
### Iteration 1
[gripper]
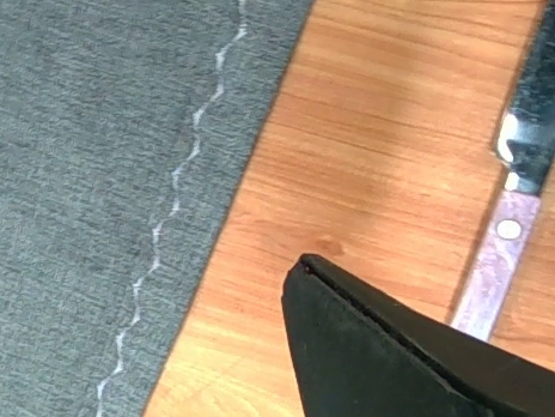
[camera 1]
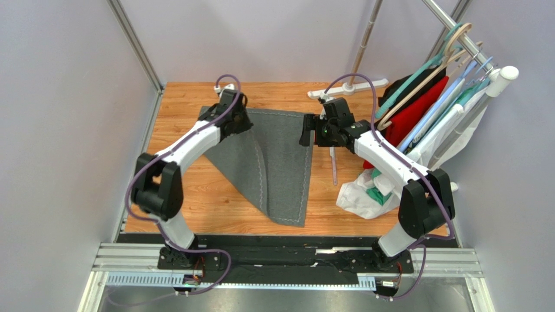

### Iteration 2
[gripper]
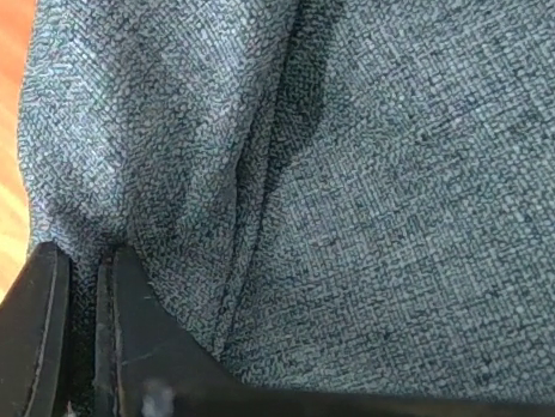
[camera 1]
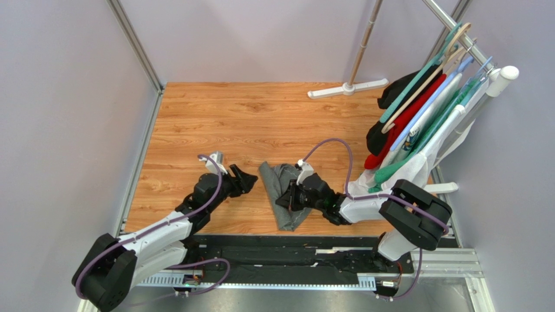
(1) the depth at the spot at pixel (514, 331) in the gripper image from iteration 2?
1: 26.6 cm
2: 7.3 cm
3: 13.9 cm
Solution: 3: 13.9 cm
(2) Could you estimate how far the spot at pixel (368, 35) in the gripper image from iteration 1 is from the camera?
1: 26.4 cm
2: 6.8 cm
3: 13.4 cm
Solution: 1: 26.4 cm
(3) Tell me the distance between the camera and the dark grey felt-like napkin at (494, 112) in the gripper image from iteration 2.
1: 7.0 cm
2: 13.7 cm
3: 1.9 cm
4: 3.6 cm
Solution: 2: 13.7 cm
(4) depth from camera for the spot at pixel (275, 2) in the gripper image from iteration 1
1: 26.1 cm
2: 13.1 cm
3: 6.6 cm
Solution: 1: 26.1 cm
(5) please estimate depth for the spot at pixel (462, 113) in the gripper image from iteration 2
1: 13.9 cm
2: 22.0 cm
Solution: 1: 13.9 cm
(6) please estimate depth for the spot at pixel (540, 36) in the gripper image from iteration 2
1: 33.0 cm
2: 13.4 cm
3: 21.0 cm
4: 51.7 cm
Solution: 2: 13.4 cm
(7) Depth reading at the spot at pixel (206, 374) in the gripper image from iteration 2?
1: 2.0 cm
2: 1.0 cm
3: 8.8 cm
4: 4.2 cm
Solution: 3: 8.8 cm
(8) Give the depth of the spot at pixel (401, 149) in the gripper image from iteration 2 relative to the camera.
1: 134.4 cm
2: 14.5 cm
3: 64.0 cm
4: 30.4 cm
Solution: 2: 14.5 cm
